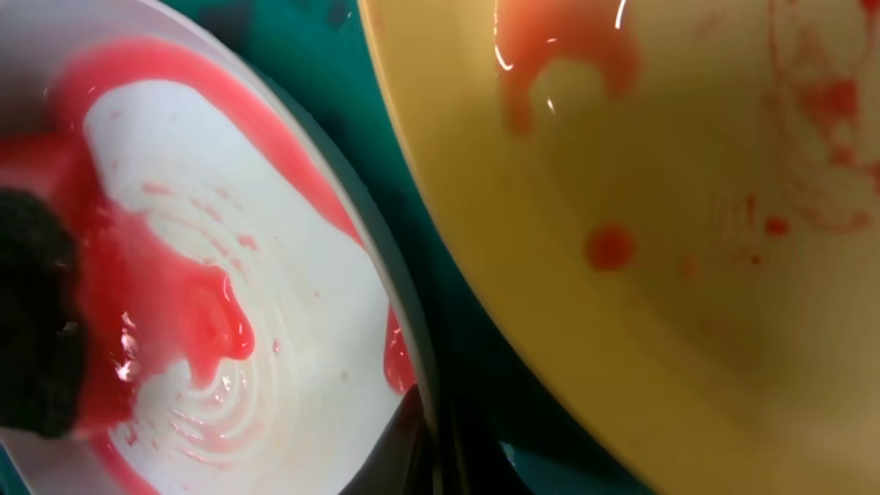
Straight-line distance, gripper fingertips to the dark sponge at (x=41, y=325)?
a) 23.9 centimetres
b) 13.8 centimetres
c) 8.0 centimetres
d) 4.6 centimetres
b) 13.8 centimetres

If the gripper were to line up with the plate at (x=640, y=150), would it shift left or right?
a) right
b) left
a) right

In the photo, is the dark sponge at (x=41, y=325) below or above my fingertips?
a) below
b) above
b) above

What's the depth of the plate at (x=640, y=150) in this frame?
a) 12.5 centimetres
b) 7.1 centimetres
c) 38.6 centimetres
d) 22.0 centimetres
b) 7.1 centimetres

